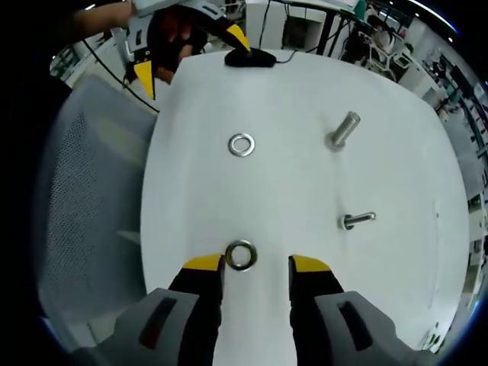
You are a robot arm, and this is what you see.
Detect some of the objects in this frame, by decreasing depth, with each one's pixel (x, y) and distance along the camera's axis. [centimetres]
- metal ring: [234, 139], 21.4 cm
- silver metal bolt: [335, 140], 19.8 cm
- metal ring: [246, 244], 17.2 cm
- metal ring: [343, 224], 16.7 cm
- silver metal bolt: [347, 222], 16.3 cm

